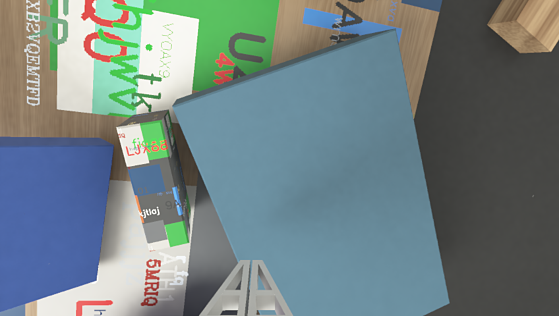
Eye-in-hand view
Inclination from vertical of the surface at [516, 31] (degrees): 0
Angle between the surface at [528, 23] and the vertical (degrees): 90
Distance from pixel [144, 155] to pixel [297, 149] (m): 0.068
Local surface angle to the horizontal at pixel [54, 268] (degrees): 40
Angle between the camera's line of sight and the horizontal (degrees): 70
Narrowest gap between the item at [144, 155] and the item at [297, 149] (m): 0.006
